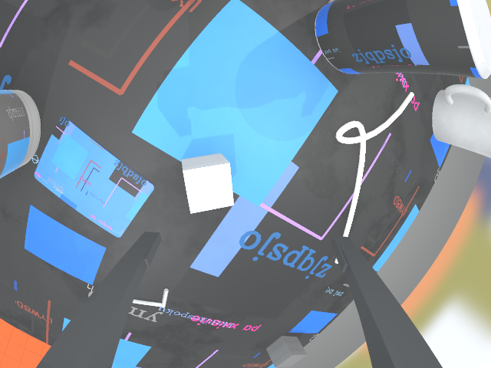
Check the distance from my fingertips to the can. Give it in millimetres.
129 mm

Check the distance from my fingertips to the block at x=208, y=182. Give it in millimetres.
53 mm

Check the distance from my fingertips to the hex key. Give it in millimetres.
157 mm

Check the distance from my fingertips to the mug. Give it in millimetres.
300 mm

Check the distance from my fingertips to the cube at x=286, y=351. Give it in millimetres.
273 mm

Check the distance from my fingertips to the card. Give it in millimetres.
119 mm

